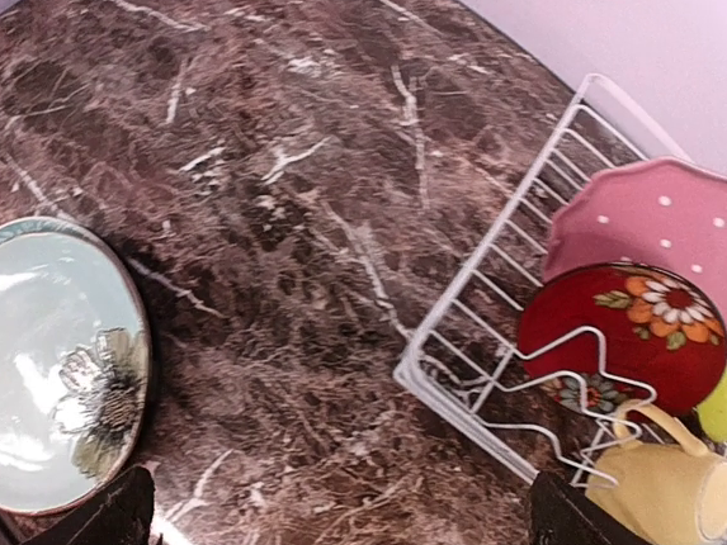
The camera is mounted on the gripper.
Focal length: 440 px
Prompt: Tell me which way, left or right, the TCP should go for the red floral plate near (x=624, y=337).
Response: Right.

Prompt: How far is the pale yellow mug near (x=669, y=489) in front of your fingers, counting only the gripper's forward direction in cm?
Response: 6.4 centimetres.

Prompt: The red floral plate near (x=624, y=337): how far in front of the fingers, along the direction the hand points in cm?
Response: 14.9 centimetres.

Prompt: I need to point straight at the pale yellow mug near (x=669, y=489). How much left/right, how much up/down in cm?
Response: 21.3 centimetres right / 12.2 centimetres down.

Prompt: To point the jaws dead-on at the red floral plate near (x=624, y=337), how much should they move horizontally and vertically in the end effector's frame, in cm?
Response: 19.4 centimetres right / 5.6 centimetres down.

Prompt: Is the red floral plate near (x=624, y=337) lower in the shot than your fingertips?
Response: No.

